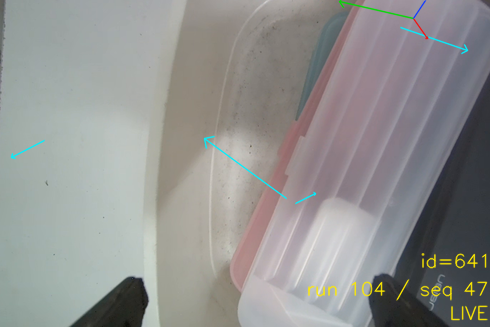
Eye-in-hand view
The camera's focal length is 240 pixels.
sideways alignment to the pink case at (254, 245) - 0.4 centimetres left
